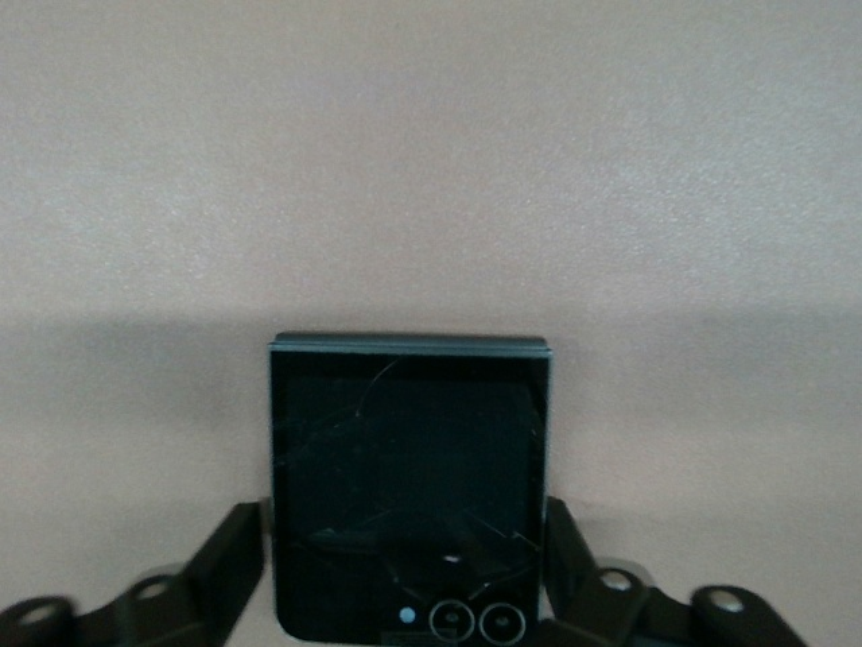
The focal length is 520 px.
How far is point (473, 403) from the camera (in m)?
0.130
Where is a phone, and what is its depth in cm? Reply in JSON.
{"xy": [411, 438], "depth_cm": 13.1}
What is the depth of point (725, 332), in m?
0.138
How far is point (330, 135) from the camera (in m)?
0.139
